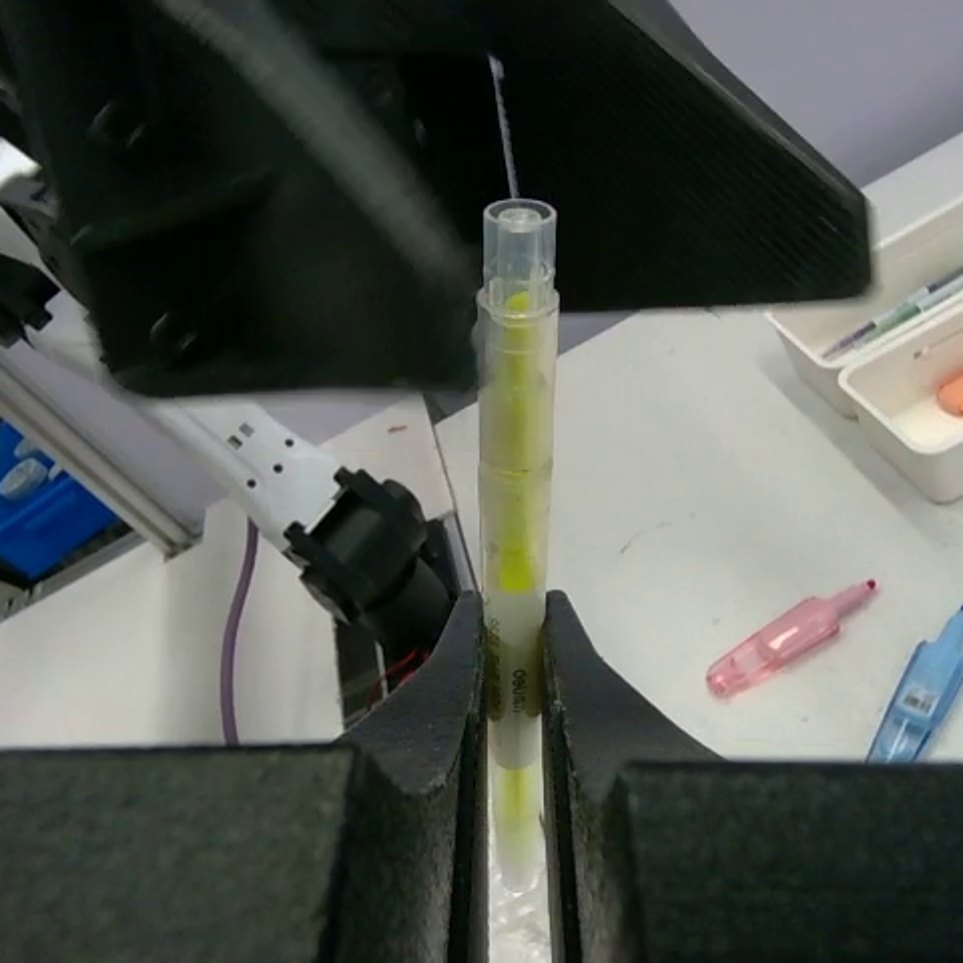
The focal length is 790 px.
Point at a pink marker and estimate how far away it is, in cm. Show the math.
Location: (813, 620)
Opposite edges: (709, 688), (875, 582)
Size in pixels = sqrt((875 - 709)**2 + (688 - 582)**2) = 197 px
Real size ~ 11.7 cm
Depth = focal length * real size / size in pixels = 790 * 11.7 / 197 = 46.9 cm
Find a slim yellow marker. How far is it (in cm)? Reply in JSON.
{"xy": [518, 299], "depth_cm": 9.1}
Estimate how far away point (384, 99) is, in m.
0.14
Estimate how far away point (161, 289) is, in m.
0.12
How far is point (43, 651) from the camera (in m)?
0.81
